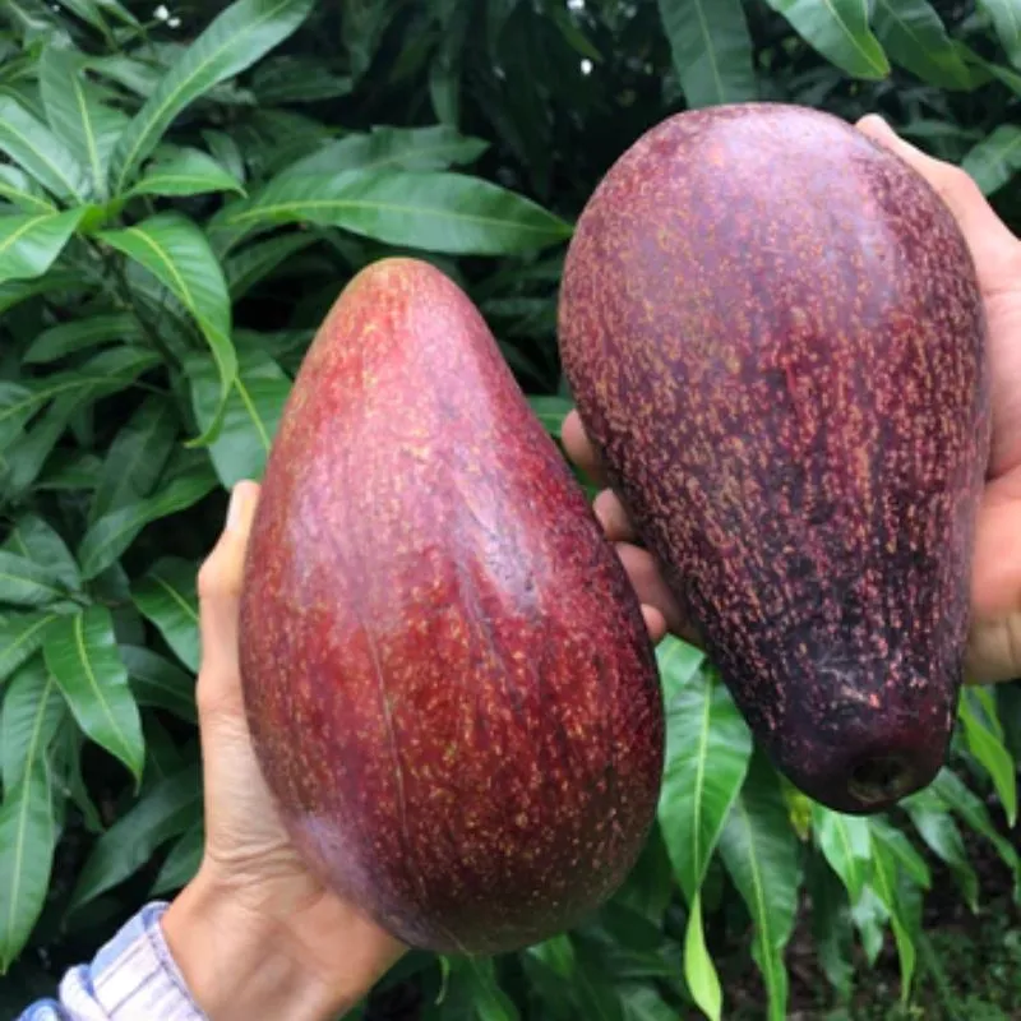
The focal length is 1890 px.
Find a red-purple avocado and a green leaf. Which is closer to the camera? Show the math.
Red-purple avocado: pixel (793, 425), depth ≈ 51.9 cm
Green leaf: pixel (409, 212), depth ≈ 68.1 cm
Compare the depths: 51.9 < 68.1
Answer: red-purple avocado
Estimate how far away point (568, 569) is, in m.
0.52
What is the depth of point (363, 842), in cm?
51.4
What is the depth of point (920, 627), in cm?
52.0
